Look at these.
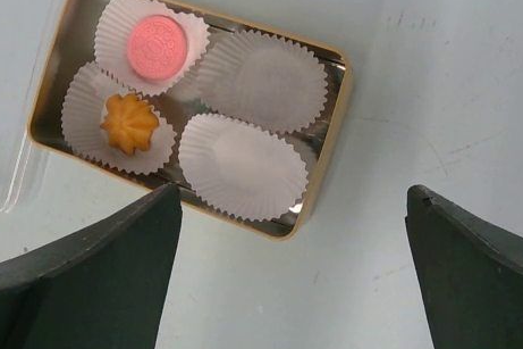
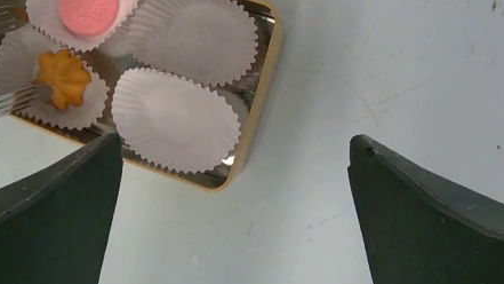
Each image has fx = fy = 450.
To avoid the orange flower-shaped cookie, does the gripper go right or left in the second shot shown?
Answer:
Right.
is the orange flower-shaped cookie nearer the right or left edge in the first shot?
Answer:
Left.
